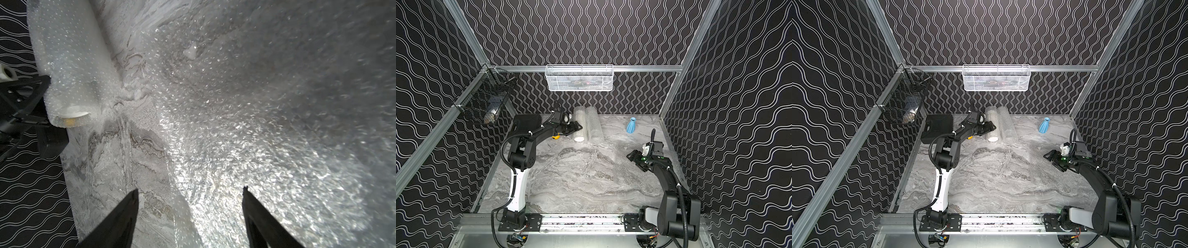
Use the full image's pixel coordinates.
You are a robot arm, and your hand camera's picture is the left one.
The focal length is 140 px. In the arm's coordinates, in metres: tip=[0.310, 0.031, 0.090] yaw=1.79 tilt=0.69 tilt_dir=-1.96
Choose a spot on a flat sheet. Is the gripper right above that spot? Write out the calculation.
Flat sheet: at (257, 107)
Where the gripper would land: (233, 163)
Error right in the image ~ 0.024 m
Error up in the image ~ 0.060 m
Image right, in the arm's axes = (cos(yaw), sin(yaw)) = (cos(1.79), sin(1.79)) = (-0.217, 0.976)
Image up, in the arm's axes = (-sin(yaw), cos(yaw)) = (-0.976, -0.217)
Move = error right * image right + error up * image up = 0.024 * (-0.217, 0.976) + 0.060 * (-0.976, -0.217) = (-0.064, 0.010) m
New position = tip + move = (0.310, 0.031) + (-0.064, 0.010) = (0.246, 0.041) m
Length of the move = sqrt((-0.064)**2 + 0.010**2) = 0.065 m
Lined up (within 0.02 m)? 0.065 >= 0.02, so no
